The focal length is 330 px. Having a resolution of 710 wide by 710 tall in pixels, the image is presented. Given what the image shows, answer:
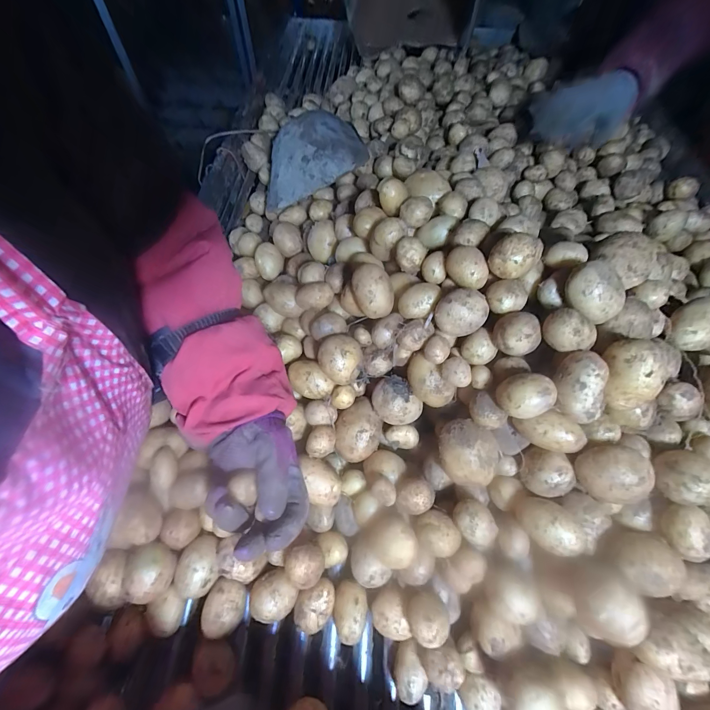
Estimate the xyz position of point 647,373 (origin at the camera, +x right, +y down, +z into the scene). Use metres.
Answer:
(0.226, 0.014, 0.256)

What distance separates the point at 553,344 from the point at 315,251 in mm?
326

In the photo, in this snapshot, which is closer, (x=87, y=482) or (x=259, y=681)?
(x=87, y=482)

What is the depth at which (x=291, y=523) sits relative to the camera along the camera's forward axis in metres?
0.272

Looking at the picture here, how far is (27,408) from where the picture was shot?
15.3 centimetres

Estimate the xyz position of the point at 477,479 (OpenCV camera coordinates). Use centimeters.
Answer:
(11.5, 11.8, 31.2)

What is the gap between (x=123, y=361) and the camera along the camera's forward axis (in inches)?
8.09

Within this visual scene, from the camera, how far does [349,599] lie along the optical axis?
32.6 cm

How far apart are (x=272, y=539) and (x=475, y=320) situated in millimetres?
257

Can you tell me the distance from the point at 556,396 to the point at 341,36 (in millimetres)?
1357

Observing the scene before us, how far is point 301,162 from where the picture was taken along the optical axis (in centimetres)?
55.6

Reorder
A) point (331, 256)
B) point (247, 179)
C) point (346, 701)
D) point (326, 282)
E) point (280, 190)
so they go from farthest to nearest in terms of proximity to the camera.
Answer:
point (247, 179), point (280, 190), point (331, 256), point (326, 282), point (346, 701)

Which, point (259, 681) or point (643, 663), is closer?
point (643, 663)

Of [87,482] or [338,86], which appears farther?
[338,86]

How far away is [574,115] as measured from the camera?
0.544 metres

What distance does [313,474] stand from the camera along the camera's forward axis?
35.1cm

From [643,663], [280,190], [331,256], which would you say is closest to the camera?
[643,663]

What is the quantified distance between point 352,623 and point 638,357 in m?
0.347

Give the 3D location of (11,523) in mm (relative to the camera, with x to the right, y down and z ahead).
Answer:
(-128, 63, 124)

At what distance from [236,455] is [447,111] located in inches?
30.14

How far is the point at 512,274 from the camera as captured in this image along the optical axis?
314 mm

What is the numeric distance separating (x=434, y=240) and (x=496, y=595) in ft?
1.158

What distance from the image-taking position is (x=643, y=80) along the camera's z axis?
1.771ft
